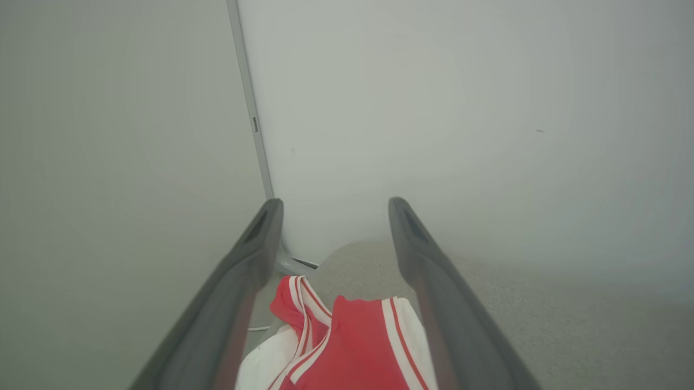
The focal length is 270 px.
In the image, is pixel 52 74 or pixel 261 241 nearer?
pixel 261 241

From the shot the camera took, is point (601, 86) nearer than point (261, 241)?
No

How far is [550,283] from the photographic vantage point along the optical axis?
358 mm

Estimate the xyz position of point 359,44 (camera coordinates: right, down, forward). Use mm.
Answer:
(23, -295, 507)

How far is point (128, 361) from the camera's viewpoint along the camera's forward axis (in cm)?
49.3

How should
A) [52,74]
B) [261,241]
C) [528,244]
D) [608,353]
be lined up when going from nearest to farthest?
[261,241]
[608,353]
[52,74]
[528,244]

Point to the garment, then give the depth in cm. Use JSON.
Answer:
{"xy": [348, 347], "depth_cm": 24.3}

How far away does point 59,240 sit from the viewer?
37.2 cm

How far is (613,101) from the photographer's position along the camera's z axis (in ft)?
1.22

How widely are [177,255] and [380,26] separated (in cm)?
61.0

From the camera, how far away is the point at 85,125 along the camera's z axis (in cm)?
37.9

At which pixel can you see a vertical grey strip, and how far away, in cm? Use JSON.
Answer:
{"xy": [251, 107], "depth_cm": 66.9}

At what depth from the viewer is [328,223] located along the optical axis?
75.8cm

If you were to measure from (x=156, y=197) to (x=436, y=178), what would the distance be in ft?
1.81

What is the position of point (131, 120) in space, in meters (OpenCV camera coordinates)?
(-0.366, -0.127, 0.434)

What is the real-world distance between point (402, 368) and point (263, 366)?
0.460 ft

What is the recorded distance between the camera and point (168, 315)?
55.5 cm

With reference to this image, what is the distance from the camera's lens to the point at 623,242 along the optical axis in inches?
17.39

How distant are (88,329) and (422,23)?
76.9 centimetres
